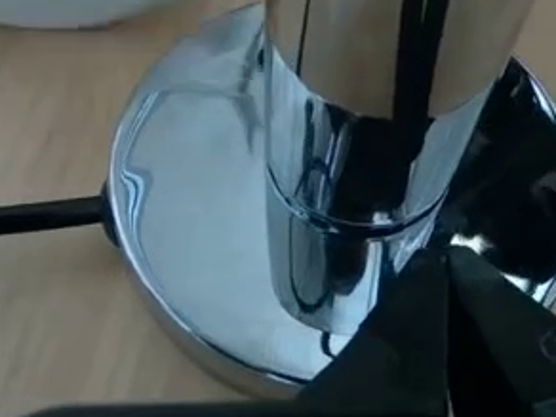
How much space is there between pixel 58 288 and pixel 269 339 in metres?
0.044

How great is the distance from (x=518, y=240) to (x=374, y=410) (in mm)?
94

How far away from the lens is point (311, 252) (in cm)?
11.6

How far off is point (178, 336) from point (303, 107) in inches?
1.90

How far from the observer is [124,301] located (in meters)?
0.126

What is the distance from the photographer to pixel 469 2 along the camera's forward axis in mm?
78

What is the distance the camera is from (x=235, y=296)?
115 millimetres

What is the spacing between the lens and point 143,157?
0.131 metres

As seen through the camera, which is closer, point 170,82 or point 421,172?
point 421,172

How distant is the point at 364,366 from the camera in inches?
2.56

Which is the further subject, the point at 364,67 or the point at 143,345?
the point at 143,345

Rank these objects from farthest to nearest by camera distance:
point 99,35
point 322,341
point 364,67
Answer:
point 99,35, point 322,341, point 364,67

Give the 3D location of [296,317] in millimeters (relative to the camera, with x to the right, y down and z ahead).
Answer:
(4, 19, 113)

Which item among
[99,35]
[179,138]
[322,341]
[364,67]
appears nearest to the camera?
[364,67]

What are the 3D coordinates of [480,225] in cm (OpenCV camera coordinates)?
(4.1, 0.4, 12.0)

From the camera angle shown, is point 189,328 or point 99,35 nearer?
point 189,328

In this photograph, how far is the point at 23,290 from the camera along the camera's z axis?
0.420 feet

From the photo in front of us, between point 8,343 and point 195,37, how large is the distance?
7.4 centimetres

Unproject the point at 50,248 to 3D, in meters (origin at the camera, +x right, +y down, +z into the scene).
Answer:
(-0.044, 0.008, 0.132)

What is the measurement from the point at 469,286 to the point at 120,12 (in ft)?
0.396

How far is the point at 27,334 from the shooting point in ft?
0.406

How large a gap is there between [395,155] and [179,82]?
6.0 cm

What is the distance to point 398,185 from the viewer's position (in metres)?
0.105
